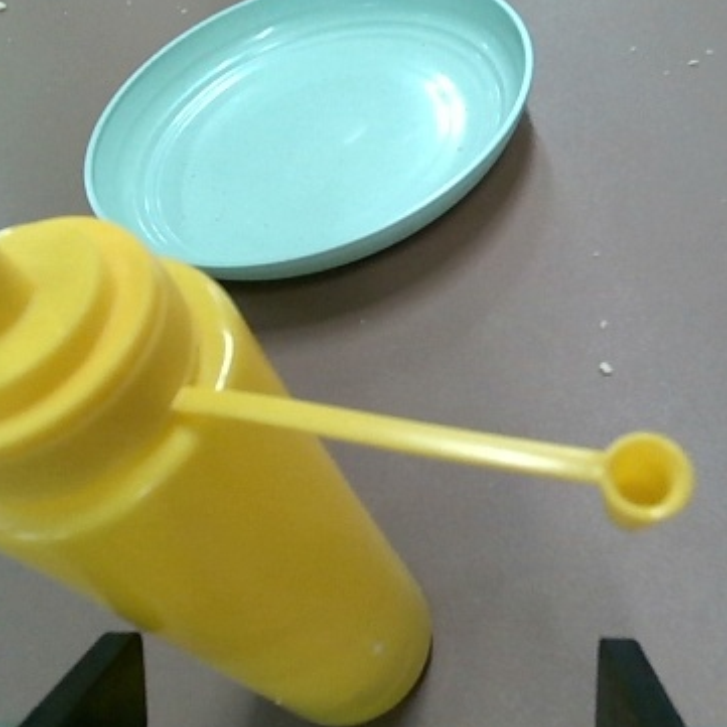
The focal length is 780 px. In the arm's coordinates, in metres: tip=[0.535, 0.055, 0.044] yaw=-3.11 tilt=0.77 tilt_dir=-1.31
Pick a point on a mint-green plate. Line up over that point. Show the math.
Mint-green plate: at (319, 117)
Going straight down, the gripper lands at: (378, 655)
Gap right in the image ~ -0.047 m
Gap up in the image ~ 0.256 m
Image right, in the arm's axes = (cos(yaw), sin(yaw)) = (cos(-3.11), sin(-3.11)) = (-1.000, -0.032)
Image up, in the arm's axes = (-sin(yaw), cos(yaw)) = (0.032, -1.000)
Move = gap right * image right + gap up * image up = -0.047 * (-1.000, -0.032) + 0.256 * (0.032, -1.000) = (0.055, -0.254) m
Target = tip + move = (0.535, 0.055) + (0.055, -0.254) = (0.590, -0.199) m
Distance to move = sqrt(0.055**2 + (-0.254)**2) = 0.260 m
Lined up before the move (within 0.02 m)? 0.260 >= 0.02, so no
